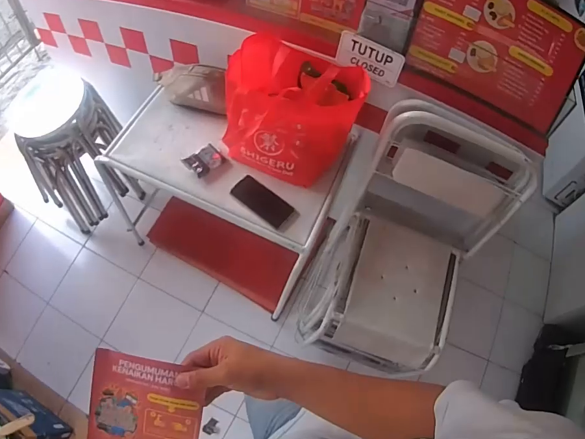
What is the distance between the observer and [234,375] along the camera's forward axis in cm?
41.6

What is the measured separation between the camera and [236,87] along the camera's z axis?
77.1cm

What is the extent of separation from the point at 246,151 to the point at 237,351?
0.61 m

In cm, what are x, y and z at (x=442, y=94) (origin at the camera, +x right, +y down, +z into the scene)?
(39.1, -31.2, 93.6)

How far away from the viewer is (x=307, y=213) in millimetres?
988

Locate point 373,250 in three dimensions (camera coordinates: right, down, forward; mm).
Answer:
(232, 86, 1117)

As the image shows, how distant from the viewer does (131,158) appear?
39.36 inches

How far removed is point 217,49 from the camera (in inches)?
43.02

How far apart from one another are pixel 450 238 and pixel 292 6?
81.4 centimetres

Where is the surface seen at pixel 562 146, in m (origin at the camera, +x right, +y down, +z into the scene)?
(1.400, -0.356, 1.675)

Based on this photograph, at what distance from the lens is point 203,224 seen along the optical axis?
1.63 metres

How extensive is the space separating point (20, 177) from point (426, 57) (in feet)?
6.45

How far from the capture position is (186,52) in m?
1.14

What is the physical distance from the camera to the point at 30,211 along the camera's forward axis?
63.68 inches

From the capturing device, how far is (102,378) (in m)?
0.42
